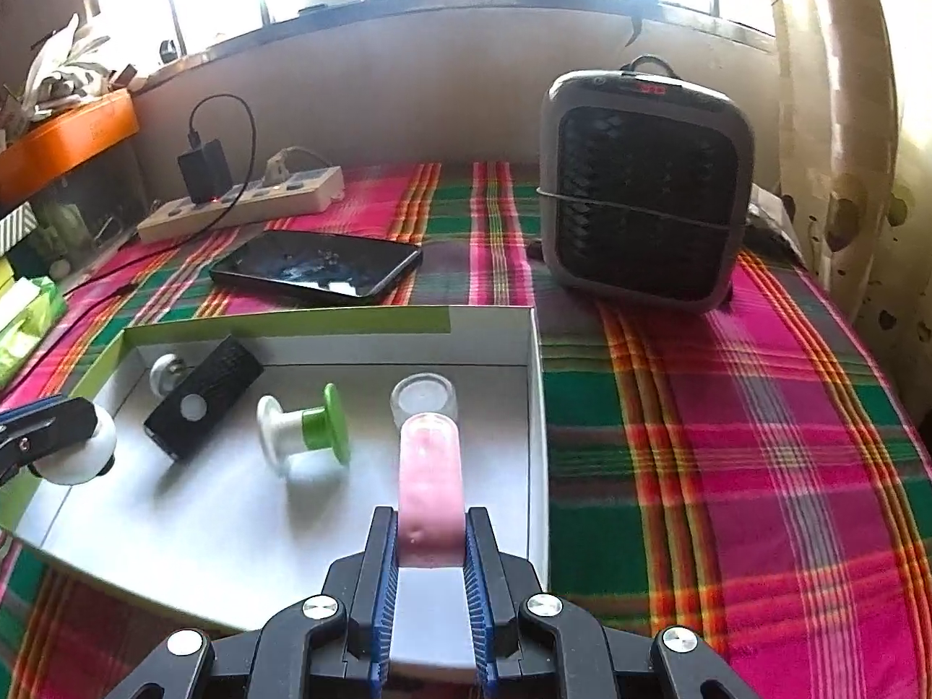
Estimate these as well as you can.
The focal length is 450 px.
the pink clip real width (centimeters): 1.7
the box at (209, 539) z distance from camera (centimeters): 16.4
